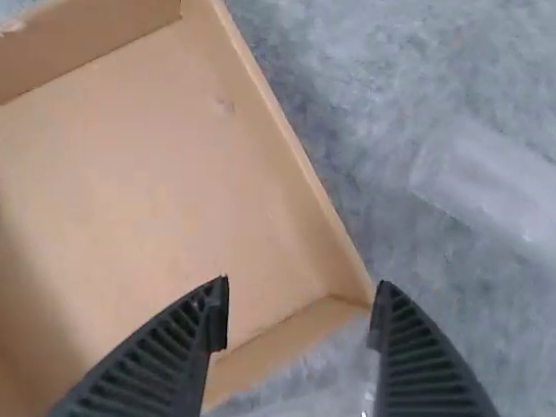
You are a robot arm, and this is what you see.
Which is closer: the surface at [2, 42], the surface at [546, 232]?
Answer: the surface at [2, 42]
Between the surface at [550, 91] and the surface at [264, 251], what's the distance (cm)?
Answer: 17.5 cm
From this vantage point, how far off is the surface at [550, 91] (cm)?
Answer: 25.1 cm
